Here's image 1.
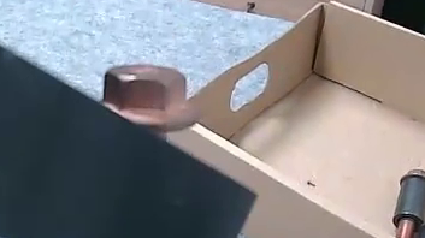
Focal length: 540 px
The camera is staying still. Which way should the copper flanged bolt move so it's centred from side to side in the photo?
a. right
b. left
a

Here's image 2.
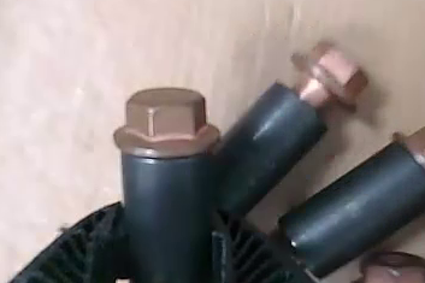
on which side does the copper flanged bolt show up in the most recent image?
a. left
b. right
b

